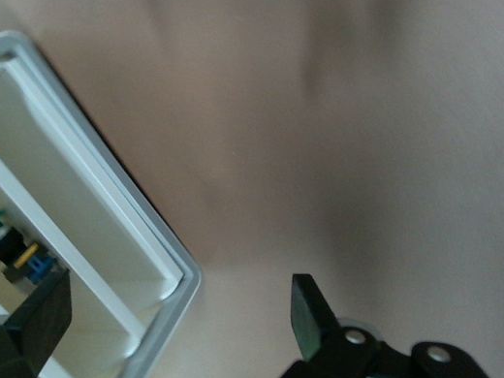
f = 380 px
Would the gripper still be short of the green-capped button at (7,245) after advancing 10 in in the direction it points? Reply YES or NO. NO
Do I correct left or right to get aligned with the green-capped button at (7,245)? The green-capped button at (7,245)? left.
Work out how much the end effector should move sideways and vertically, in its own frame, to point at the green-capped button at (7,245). It's 5.9 in to the left and 1.0 in down.
